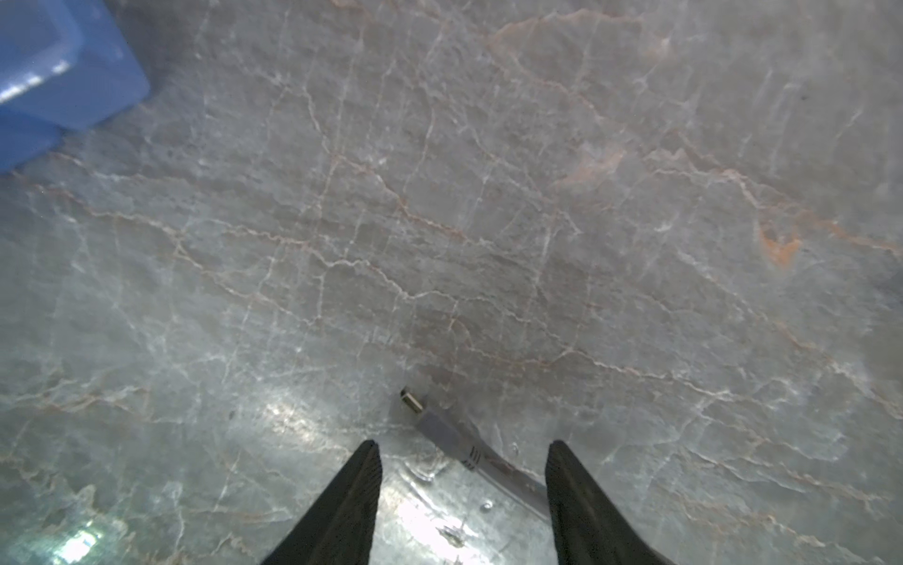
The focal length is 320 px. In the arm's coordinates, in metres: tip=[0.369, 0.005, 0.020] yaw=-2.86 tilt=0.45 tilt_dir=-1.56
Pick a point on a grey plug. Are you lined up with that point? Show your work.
Grey plug: at (440, 432)
Going straight down, the gripper lands at: (454, 436)
Offset right in the picture ≈ -0.005 m
Offset up in the picture ≈ 0.001 m
Picture right, in the arm's axes = (cos(yaw), sin(yaw)) = (cos(-2.86), sin(-2.86)) = (-0.961, -0.278)
Picture up, in the arm's axes = (-sin(yaw), cos(yaw)) = (0.278, -0.961)
Move = offset right × picture right + offset up × picture up = -0.005 × (-0.961, -0.278) + 0.001 × (0.278, -0.961) = (0.005, 0.000) m
Goal = tip + move = (0.369, 0.005) + (0.005, 0.000) = (0.374, 0.005) m
Distance to move = √(0.005² + 0.000²) = 0.005 m
Lined up (within 0.02 m)? 0.005 < 0.02, so yes
